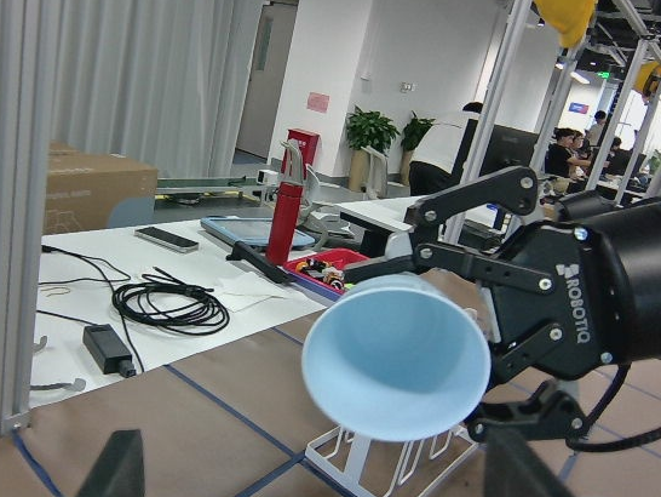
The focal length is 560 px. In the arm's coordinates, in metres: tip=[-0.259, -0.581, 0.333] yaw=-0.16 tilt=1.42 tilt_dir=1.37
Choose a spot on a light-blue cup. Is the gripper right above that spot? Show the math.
Light-blue cup: pixel (396, 363)
Spot straight below the gripper: below the image
Error right in the image ~ 0.054 m
Error up in the image ~ 0.117 m
Image right, in the arm's axes = (cos(yaw), sin(yaw)) = (cos(-0.16), sin(-0.16)) = (0.987, -0.159)
Image up, in the arm's axes = (-sin(yaw), cos(yaw)) = (0.159, 0.987)
Move = error right * image right + error up * image up = 0.054 * (0.987, -0.159) + 0.117 * (0.159, 0.987) = (0.072, 0.107) m
New position = tip + move = (-0.259, -0.581) + (0.072, 0.107) = (-0.187, -0.474) m
Length of the move = sqrt(0.072**2 + 0.107**2) = 0.129 m
Lined up (within 0.02 m)? 0.129 >= 0.02, so no
